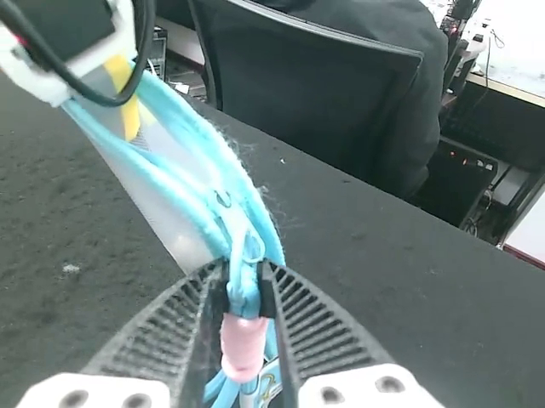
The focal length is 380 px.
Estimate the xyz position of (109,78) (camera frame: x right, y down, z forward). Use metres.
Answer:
(-0.067, -0.050, 0.152)

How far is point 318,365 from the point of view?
82 mm

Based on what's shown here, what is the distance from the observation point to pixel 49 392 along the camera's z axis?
72mm

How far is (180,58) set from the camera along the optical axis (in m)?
2.211

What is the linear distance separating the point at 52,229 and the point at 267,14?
462mm

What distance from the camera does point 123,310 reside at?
11.01 inches

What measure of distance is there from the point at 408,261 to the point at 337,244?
0.075m

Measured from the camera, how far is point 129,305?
11.18 inches

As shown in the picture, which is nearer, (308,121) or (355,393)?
(355,393)

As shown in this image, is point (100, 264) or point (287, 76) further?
point (287, 76)

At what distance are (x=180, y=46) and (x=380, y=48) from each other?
185.1 cm

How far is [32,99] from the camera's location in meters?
0.478

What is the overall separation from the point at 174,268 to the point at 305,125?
46.5cm

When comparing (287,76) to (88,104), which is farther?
(287,76)

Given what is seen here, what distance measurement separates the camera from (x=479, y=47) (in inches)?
45.49

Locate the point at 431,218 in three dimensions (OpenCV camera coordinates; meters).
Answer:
(0.183, 0.017, 0.462)

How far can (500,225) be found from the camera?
62.16 inches
